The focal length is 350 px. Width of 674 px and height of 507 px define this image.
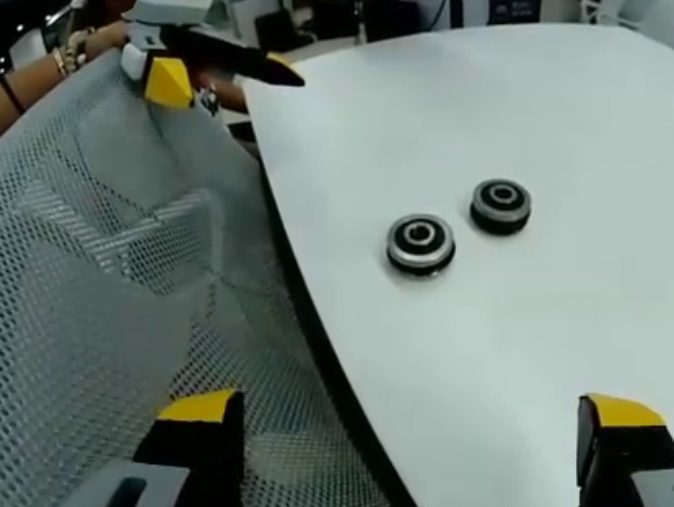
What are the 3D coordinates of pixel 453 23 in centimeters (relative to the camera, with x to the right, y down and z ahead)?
(27.4, -59.7, 71.1)

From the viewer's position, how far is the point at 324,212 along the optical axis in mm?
268

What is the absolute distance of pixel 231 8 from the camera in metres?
2.99

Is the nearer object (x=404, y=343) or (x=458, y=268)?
(x=404, y=343)

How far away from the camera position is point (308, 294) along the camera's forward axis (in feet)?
0.74

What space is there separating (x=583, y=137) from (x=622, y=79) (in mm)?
285

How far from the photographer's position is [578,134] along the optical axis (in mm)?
280

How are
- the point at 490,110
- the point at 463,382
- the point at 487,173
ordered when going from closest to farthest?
the point at 463,382, the point at 487,173, the point at 490,110

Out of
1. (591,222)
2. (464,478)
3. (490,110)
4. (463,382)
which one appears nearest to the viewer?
(464,478)

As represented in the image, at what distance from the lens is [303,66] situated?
0.54m

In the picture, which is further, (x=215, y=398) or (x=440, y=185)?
(x=440, y=185)

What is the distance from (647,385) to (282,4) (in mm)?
4082

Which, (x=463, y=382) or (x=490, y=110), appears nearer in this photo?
(x=463, y=382)

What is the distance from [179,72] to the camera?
7.89 inches

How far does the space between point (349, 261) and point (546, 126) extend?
261 millimetres

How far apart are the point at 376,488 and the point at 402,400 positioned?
51 millimetres

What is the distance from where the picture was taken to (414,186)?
269 mm

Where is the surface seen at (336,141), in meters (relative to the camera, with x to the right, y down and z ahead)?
(-0.003, -0.113, 0.338)

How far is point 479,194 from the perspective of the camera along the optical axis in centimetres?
22.3

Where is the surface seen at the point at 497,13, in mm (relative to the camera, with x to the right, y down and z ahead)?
(918, -1489, 1578)

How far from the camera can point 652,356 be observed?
0.432 feet

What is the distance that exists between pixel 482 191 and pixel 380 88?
25.8 cm

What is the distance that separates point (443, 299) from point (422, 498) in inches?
4.53
